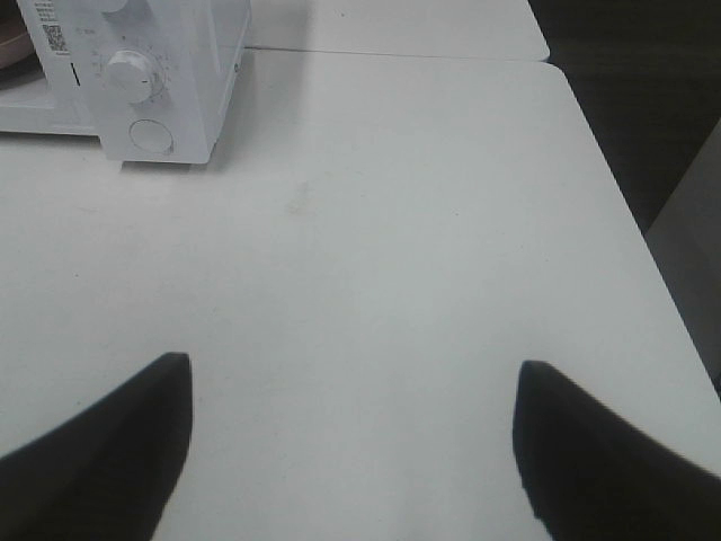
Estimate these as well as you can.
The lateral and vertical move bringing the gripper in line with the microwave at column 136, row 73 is sixteen centimetres left and four centimetres up.
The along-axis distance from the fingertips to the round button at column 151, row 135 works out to forty centimetres.
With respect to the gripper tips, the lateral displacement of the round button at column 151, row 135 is eighteen centimetres left.
